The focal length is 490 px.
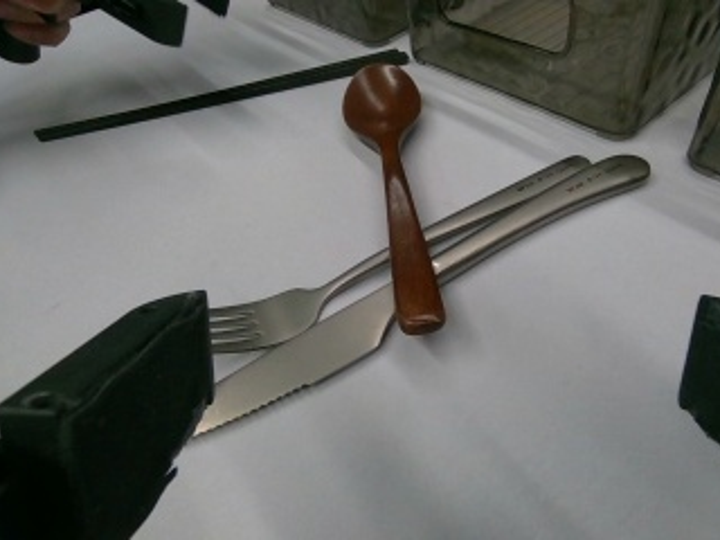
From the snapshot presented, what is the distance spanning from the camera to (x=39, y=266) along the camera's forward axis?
0.243 meters

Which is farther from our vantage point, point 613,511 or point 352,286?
point 352,286

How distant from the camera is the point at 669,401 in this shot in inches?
5.42

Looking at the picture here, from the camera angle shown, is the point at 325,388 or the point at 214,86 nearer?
the point at 325,388

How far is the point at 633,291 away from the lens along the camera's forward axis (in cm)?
16.4

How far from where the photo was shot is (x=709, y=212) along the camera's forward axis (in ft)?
0.584

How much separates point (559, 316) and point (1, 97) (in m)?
0.436

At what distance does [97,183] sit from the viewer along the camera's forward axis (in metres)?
0.282

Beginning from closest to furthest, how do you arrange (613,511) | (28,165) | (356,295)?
(613,511) < (356,295) < (28,165)

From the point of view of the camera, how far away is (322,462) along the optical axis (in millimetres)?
150

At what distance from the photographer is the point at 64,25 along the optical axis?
0.309 meters

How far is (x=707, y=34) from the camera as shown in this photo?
0.207m

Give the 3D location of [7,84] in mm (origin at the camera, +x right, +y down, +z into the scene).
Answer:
(-279, -148, 408)

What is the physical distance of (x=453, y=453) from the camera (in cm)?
14.3

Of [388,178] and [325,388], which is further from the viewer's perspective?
[388,178]

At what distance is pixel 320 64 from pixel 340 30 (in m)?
0.040

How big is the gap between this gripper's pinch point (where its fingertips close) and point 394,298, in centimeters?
5.9

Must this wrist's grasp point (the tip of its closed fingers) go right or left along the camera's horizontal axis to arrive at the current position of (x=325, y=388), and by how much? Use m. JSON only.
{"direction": "left", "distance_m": 0.029}

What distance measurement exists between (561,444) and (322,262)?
11.4 centimetres

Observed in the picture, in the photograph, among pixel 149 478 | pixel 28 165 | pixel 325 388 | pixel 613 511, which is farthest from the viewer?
pixel 28 165

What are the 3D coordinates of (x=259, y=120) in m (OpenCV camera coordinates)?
(-0.058, -0.088, 0.292)

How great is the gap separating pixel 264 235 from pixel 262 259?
0.016 meters

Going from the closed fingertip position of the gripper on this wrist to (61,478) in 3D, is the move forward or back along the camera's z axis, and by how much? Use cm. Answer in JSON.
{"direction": "back", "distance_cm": 5.5}

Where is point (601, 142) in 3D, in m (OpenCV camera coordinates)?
(0.111, -0.059, 0.217)

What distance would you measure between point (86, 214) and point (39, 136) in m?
0.113

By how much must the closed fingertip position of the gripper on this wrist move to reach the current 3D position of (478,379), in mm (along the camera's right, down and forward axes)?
(21, 29, 45)
